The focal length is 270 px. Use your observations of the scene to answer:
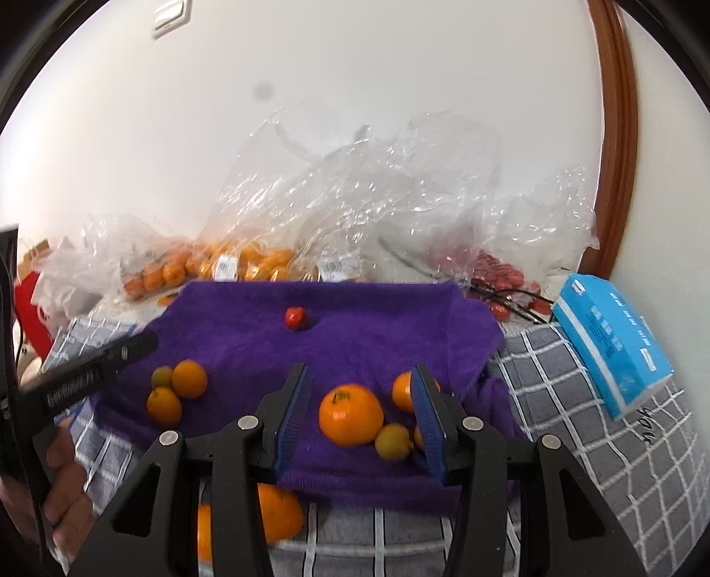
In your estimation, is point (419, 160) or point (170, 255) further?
point (170, 255)

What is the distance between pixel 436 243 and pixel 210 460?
0.887ft

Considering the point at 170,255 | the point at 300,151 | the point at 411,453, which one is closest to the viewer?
the point at 411,453

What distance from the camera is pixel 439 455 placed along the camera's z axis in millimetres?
68

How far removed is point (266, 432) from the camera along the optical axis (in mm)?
72

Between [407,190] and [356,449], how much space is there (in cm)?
23.2

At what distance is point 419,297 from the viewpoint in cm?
28.3

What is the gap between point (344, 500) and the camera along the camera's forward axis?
0.131m

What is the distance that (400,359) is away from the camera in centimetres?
24.5

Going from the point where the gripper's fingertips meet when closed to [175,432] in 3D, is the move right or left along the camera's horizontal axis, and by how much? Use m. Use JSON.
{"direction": "left", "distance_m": 0.059}

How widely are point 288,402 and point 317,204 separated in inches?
11.53

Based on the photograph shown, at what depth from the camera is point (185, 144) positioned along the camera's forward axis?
0.335m

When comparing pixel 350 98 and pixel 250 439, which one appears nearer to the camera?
pixel 250 439

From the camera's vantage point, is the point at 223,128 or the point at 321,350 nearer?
the point at 321,350

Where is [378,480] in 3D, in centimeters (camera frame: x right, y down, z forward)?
(1.0, 9.8, 12.8)

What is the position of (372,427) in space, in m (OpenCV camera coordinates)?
(0.008, 0.081, 0.165)

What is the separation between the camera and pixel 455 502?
0.402 feet

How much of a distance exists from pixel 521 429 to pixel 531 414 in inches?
1.25

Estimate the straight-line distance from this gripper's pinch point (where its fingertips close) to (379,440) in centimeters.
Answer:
6.7

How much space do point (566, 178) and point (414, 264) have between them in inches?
10.69

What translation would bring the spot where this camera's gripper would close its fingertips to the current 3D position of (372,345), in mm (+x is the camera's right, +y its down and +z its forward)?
(11, 4, 132)

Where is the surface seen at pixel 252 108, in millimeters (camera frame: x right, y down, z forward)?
(-163, -294, 313)

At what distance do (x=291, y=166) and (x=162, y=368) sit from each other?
28.1cm

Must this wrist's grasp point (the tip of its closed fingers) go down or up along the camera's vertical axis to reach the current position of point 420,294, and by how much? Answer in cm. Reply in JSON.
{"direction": "up", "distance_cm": 4.5}

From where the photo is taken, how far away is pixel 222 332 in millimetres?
273

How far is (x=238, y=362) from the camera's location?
24.2 centimetres

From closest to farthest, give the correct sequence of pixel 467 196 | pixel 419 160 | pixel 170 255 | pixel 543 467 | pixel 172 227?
pixel 543 467, pixel 419 160, pixel 467 196, pixel 170 255, pixel 172 227
